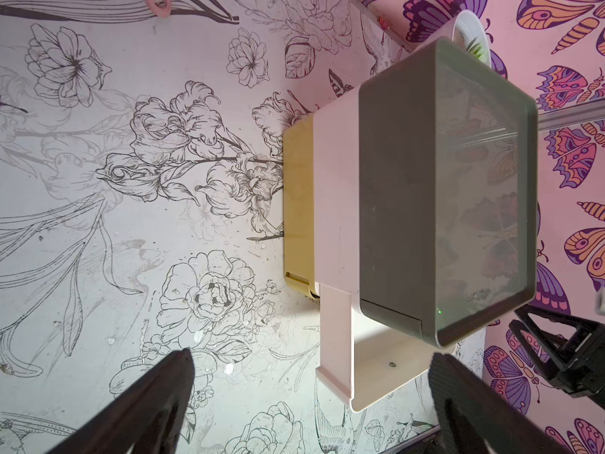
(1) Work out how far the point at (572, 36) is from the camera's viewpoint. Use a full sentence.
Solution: In this image, the depth of the point at (572, 36) is roughly 431 millimeters.
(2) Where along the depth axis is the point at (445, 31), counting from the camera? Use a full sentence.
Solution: Judging by eye, the point at (445, 31) is 371 millimeters from the camera.
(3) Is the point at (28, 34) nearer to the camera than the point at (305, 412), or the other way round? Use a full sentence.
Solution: Of the point at (305, 412) and the point at (28, 34), the camera is closer to the point at (28, 34).
